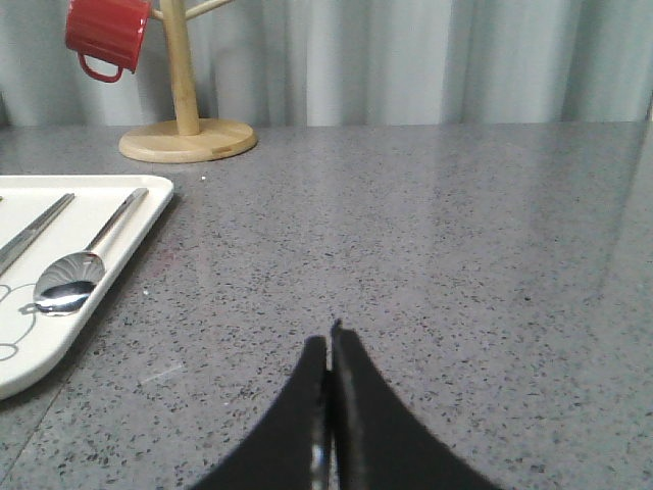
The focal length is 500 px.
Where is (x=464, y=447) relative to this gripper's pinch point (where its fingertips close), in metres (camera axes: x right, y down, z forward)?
(0.052, 0.052, 0.081)

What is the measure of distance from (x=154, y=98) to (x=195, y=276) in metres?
0.414

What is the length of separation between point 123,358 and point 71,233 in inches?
6.39

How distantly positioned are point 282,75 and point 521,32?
29.8 centimetres

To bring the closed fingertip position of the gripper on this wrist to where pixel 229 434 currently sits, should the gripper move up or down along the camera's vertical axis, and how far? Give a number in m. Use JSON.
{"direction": "down", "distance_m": 0.049}

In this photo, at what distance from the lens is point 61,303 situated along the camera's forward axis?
11.03 inches

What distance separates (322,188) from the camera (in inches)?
17.82

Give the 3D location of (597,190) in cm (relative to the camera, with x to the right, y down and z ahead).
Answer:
(24.0, -3.7, 44.3)

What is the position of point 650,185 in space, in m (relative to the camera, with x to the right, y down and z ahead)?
(0.292, -0.043, 0.452)

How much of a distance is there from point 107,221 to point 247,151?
0.202 meters

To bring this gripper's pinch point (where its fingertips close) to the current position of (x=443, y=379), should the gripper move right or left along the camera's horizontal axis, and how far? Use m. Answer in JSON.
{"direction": "right", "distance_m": 0.052}

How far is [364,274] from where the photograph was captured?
31.6 centimetres

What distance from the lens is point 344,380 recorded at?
0.297 feet

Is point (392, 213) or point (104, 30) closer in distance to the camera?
point (392, 213)

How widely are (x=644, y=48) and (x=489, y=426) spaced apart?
609mm

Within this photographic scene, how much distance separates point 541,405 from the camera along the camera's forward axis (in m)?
0.217

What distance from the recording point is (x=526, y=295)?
0.960ft

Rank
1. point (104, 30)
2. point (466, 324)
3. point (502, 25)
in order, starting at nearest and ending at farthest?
point (466, 324)
point (104, 30)
point (502, 25)

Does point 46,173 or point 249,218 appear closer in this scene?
point 249,218

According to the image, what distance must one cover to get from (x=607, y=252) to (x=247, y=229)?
25.1cm

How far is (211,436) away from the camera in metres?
0.203

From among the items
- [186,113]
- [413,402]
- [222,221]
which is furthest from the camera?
[186,113]

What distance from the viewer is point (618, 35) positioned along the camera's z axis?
24.29 inches

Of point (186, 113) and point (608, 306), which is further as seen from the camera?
point (186, 113)

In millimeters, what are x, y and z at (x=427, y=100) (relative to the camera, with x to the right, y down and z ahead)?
(133, -170, 646)

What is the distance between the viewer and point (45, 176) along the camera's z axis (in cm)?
44.8

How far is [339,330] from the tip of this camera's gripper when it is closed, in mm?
149
